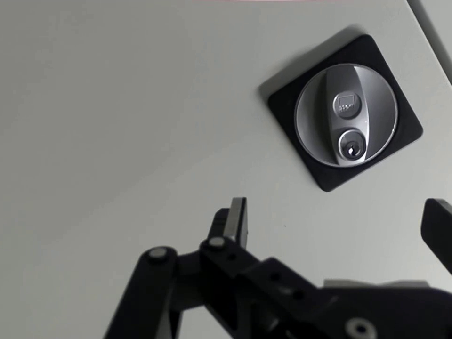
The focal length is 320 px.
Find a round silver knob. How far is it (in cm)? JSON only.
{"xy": [346, 117], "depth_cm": 22.5}
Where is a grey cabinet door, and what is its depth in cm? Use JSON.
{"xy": [114, 141], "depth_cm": 24.5}
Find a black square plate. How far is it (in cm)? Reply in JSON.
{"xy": [287, 100], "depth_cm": 23.6}
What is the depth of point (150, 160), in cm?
24.8
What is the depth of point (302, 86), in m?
0.234
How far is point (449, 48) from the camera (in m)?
0.229
